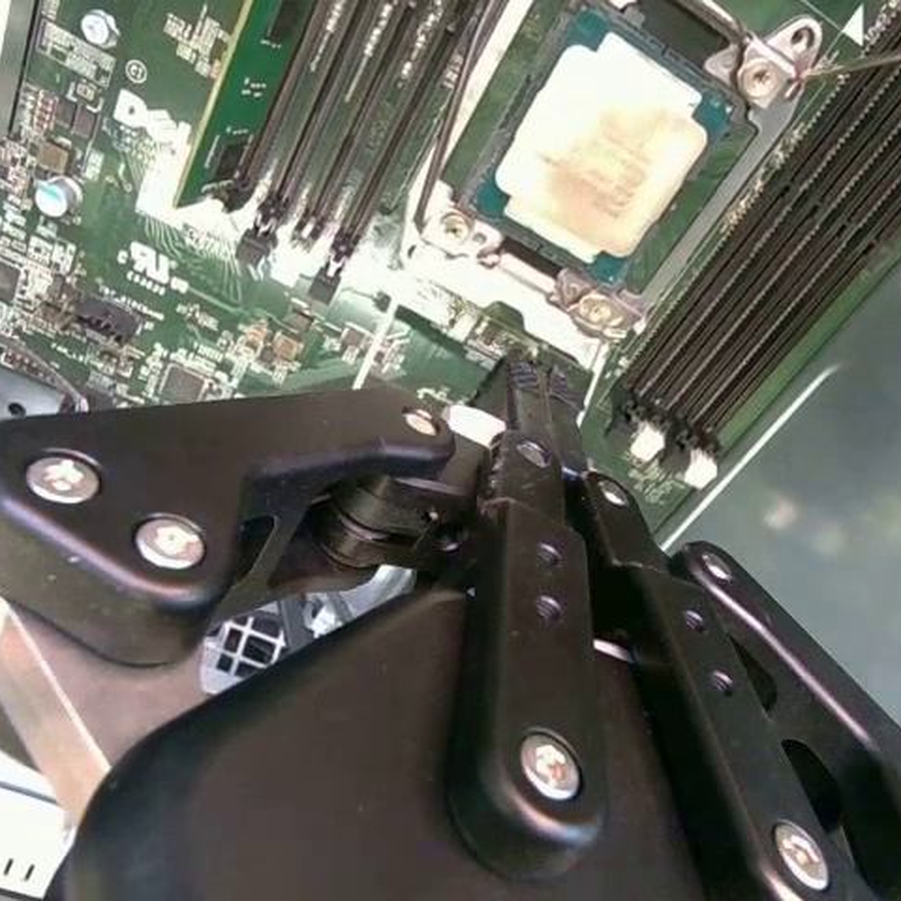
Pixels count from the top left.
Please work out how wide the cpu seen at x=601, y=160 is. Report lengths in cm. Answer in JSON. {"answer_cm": 4.4}
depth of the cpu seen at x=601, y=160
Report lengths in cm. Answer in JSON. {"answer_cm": 18.7}
